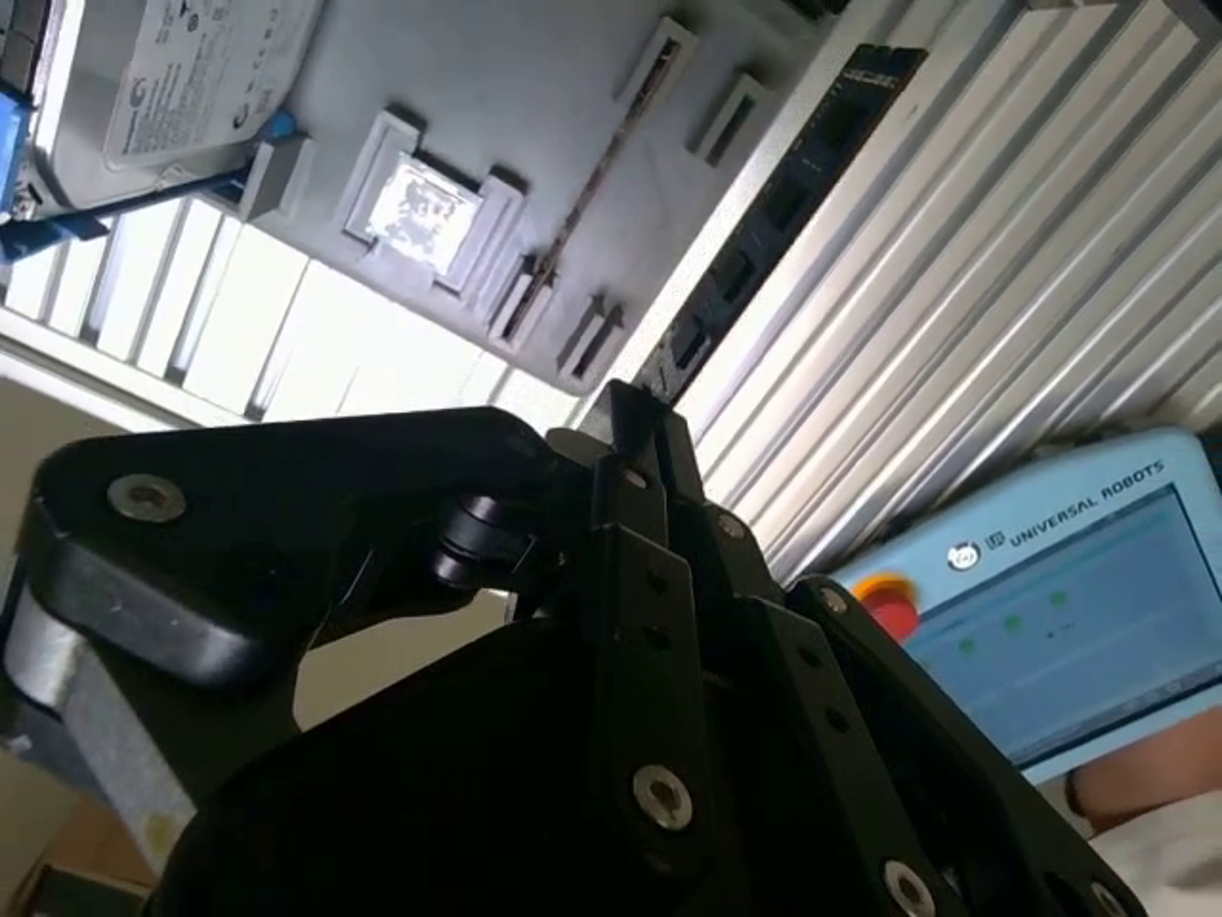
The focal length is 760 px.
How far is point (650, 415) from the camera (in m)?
0.147
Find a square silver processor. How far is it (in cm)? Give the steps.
Pixel: (422, 218)
Opposite edges: (380, 191), (466, 237)
Apparent size = √((466 − 380)² + (237 − 191)²) = 98 px
Physical size ≈ 3.9 cm
Distance = focal length × physical size / apparent size = 760 × 3.9 / 98 = 30.2 cm
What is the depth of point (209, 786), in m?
0.060
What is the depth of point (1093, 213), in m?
0.341
